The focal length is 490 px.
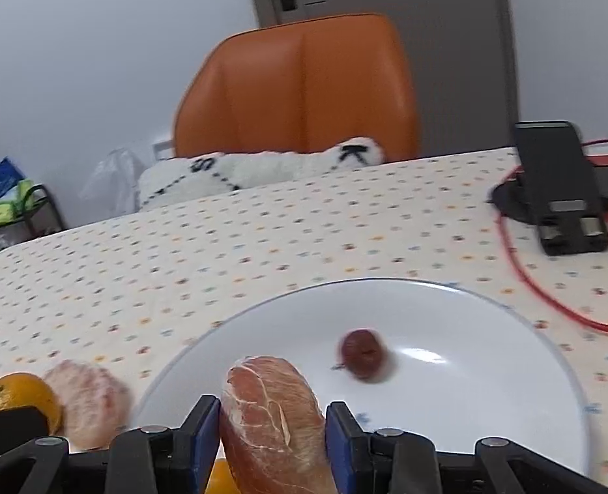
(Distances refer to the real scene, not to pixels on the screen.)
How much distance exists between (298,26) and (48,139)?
1.37 m

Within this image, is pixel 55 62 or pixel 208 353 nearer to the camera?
pixel 208 353

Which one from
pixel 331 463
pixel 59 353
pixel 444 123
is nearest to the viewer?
pixel 331 463

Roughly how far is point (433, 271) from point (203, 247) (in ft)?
0.71

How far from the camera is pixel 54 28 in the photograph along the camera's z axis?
1533 millimetres

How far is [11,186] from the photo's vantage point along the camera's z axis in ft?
5.78

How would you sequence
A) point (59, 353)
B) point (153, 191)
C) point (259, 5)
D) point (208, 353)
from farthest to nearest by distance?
point (259, 5)
point (153, 191)
point (59, 353)
point (208, 353)

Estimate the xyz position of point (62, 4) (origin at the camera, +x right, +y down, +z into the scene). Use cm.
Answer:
(-87.3, -93.0, 148.9)

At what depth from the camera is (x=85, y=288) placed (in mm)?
429

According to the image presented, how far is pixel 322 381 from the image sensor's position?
261 mm

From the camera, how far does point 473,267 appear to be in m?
0.34

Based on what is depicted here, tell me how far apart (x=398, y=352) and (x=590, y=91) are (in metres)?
1.23

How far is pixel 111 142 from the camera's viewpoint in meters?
1.77

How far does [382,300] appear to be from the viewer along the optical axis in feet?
0.89

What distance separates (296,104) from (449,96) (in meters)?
1.04

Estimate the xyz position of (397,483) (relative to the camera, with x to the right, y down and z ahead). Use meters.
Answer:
(0.016, 0.039, 0.074)

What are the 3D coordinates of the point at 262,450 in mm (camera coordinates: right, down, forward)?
(-10, 52, 116)

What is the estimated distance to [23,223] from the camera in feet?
5.64

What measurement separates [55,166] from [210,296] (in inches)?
69.55

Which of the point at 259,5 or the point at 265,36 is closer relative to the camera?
the point at 265,36

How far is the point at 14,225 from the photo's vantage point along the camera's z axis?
67.51 inches

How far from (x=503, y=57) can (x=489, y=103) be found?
0.19 metres
